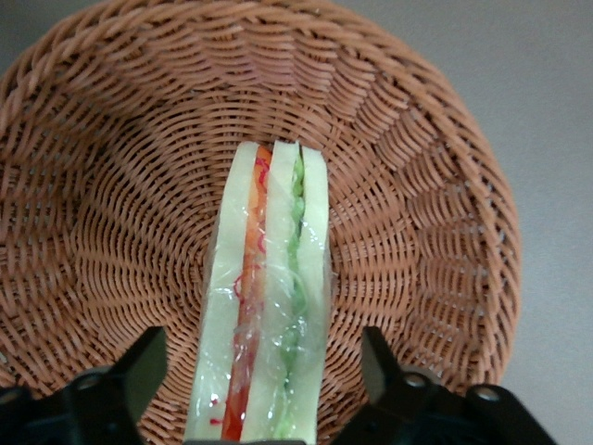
**Question:** in the cam frame, jaws up or down toward the sandwich @ (270,306)
**Answer:** Up.

**Question:** Say the depth of the sandwich @ (270,306). (Unit: cm)
**Answer:** 14.8 centimeters.

